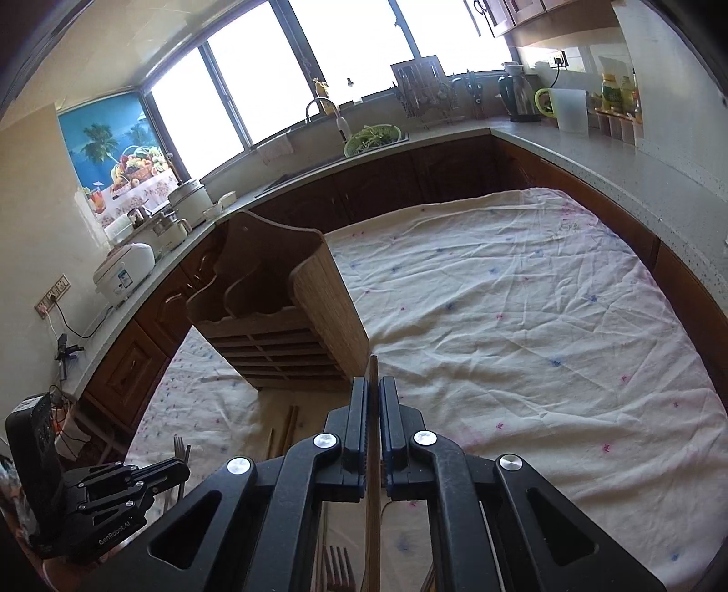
Between pixel x=503, y=115 and pixel x=458, y=420, the one that comes first in depth is pixel x=458, y=420.
Of pixel x=306, y=150 and pixel x=368, y=217, the one with the larger depth is pixel x=306, y=150.
In this image, the depth of pixel x=467, y=267 is roughly 13.7 inches.
The direct distance between pixel x=467, y=267 and pixel x=368, y=217 works out to 38.1 inches.
The range from the camera to pixel x=197, y=268 is 46.1 inches.
From where the picture was taken, pixel x=231, y=247 is about 9.8 inches away.
